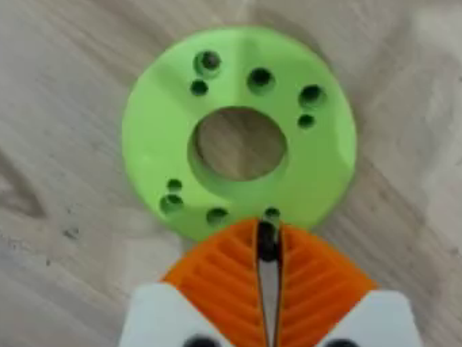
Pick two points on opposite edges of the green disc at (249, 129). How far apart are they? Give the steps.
Actual size: about 8.7 cm
Opposite edges: (123, 144), (352, 117)
Apparent size = sqrt((352 - 123)^2 + (144 - 117)^2) = 231 px
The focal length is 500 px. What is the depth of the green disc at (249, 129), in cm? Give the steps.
Distance = focal length * actual size / apparent size = 500 * 8.7 / 231 = 18.8 cm
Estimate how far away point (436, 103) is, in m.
0.194
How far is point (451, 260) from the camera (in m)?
0.230
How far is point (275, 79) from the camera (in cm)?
18.6
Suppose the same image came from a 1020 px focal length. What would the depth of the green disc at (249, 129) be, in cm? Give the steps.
Distance = focal length * actual size / apparent size = 1020 * 8.7 / 231 = 38.4 cm
